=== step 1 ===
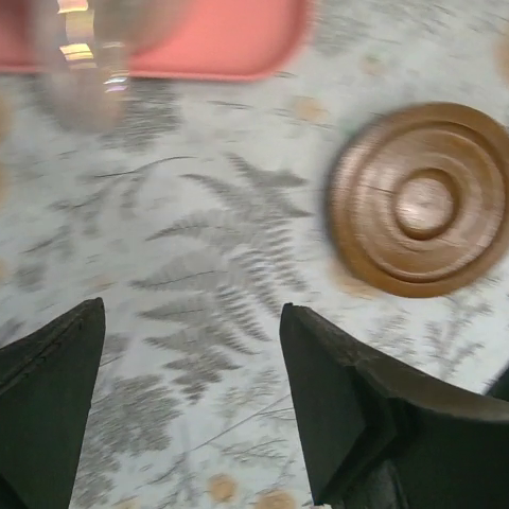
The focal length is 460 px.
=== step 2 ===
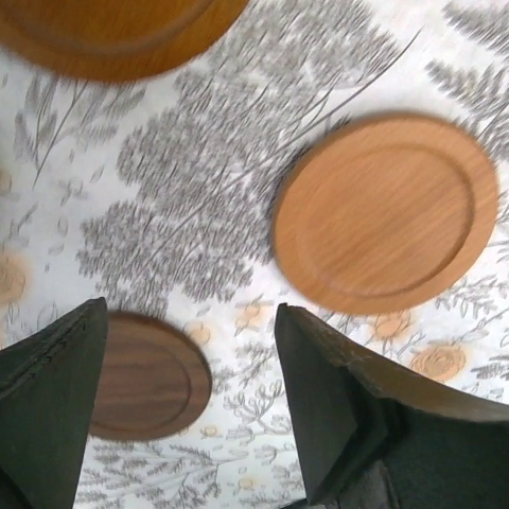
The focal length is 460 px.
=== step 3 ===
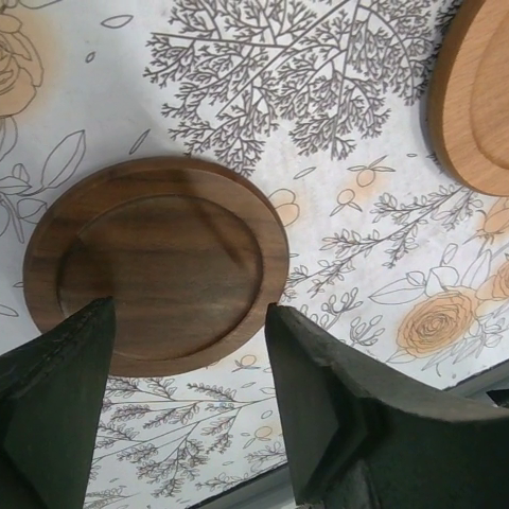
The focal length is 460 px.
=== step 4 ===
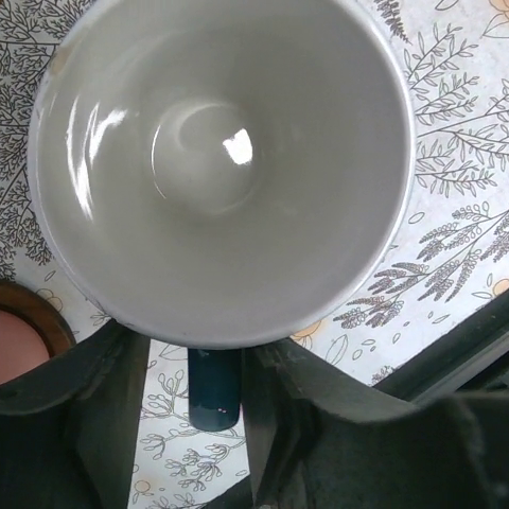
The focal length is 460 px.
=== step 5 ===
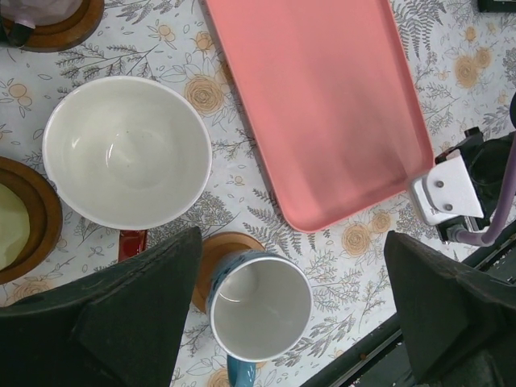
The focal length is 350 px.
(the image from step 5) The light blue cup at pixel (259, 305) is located 8 inches from the end effector's fingertips.
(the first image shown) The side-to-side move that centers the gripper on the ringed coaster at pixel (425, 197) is 5 inches to the right.
